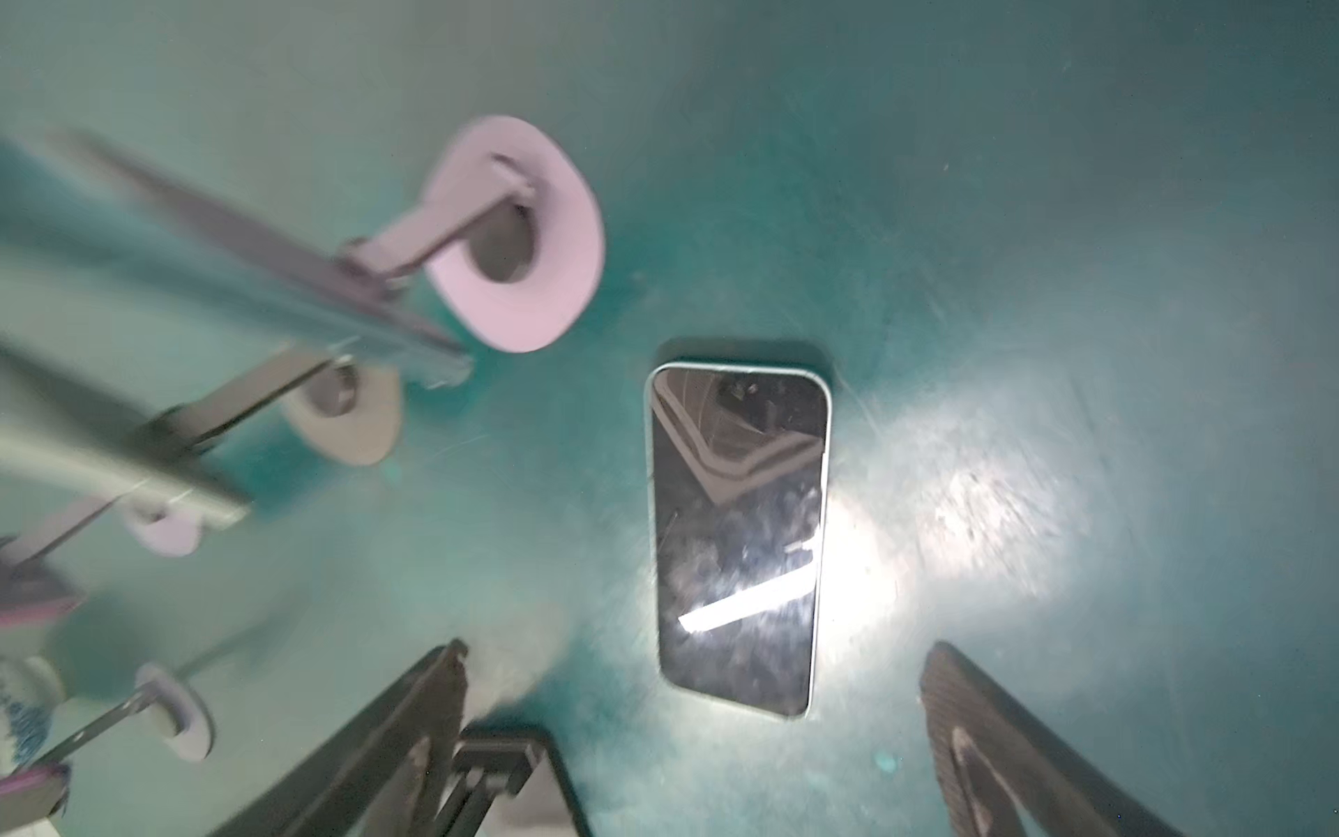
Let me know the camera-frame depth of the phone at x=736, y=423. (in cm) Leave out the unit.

19.0

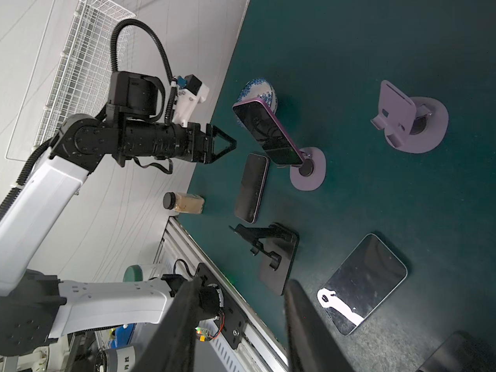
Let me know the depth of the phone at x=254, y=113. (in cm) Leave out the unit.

42.3

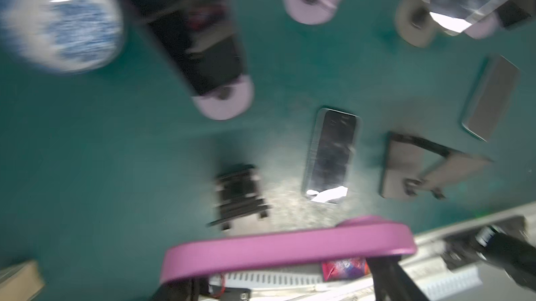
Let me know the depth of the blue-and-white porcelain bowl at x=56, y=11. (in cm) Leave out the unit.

27.5

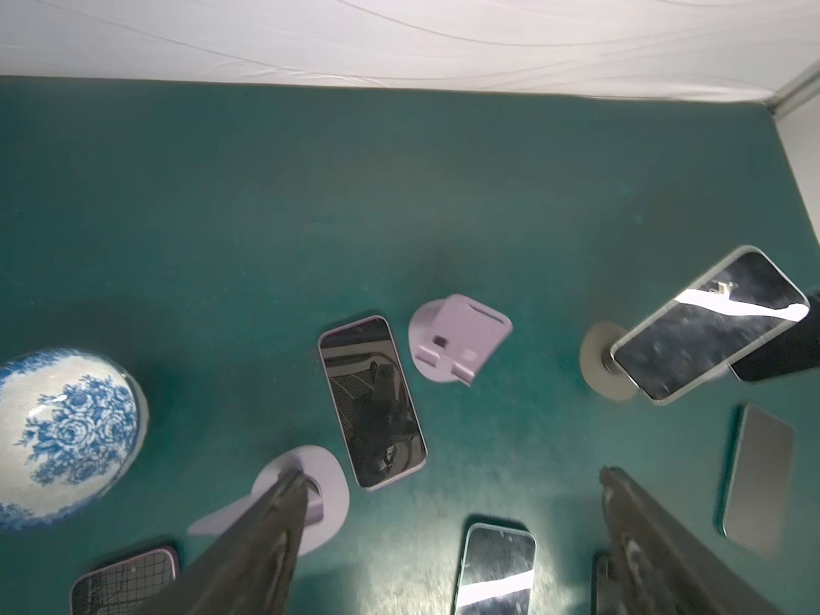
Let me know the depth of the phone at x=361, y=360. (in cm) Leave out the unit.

35.3

